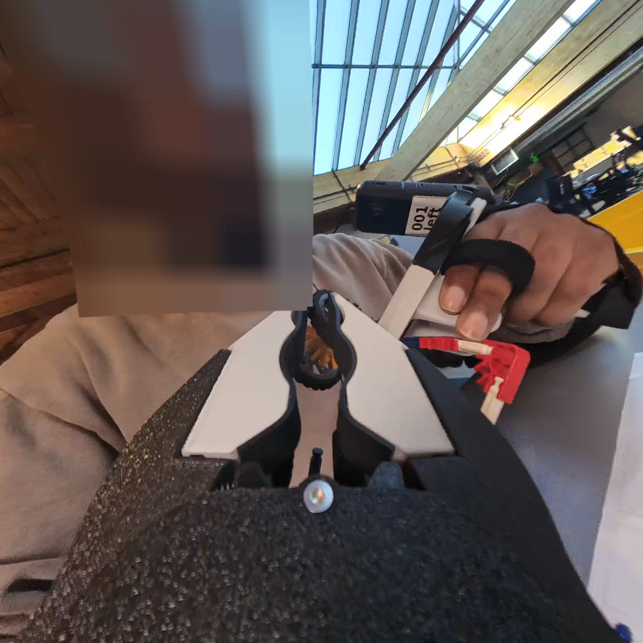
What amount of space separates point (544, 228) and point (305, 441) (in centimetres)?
25.1

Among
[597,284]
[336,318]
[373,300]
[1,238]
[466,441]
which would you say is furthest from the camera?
[1,238]

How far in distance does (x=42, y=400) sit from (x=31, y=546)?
9.9cm

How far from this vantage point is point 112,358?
0.244 m

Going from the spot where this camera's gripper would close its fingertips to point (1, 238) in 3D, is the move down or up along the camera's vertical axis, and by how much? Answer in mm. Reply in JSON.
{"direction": "up", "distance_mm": 761}

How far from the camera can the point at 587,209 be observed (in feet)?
15.499

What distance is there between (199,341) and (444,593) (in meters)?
0.274

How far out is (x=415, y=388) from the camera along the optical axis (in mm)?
79

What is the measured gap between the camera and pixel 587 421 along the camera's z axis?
0.208m

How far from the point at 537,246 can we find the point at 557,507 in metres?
0.158

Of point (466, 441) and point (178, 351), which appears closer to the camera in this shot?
point (466, 441)

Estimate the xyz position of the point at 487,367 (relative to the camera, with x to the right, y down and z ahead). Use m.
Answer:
(0.072, 0.020, 0.118)

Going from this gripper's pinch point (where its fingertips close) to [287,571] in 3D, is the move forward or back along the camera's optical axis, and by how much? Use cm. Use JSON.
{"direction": "back", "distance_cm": 11.0}

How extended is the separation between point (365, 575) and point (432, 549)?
12mm

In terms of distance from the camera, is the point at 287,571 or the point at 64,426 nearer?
the point at 287,571

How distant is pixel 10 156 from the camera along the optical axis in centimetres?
207.5

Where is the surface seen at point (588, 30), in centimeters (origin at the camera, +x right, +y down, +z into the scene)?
(460.9, -502.5, 466.1)

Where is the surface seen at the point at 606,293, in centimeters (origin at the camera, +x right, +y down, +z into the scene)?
(17.1, -1.7, 16.2)

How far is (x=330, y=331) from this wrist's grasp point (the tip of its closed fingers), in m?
0.032

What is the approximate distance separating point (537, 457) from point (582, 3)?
8.281m

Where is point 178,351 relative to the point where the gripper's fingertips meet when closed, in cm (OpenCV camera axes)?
(-14.0, 4.4, 11.2)

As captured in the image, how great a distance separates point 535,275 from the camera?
16.2 centimetres

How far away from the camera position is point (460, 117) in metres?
4.776

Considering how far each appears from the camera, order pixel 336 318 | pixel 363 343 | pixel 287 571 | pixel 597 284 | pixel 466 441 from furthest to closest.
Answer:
pixel 597 284 > pixel 336 318 > pixel 363 343 > pixel 466 441 > pixel 287 571

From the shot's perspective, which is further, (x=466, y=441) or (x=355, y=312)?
(x=355, y=312)

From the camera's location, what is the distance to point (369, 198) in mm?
236

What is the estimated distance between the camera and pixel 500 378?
10.8 cm
